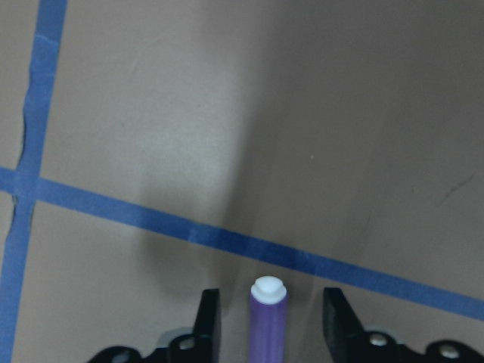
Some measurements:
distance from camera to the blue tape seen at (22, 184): 14.5 cm
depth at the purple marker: 14.7 cm
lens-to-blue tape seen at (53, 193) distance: 14.7 cm
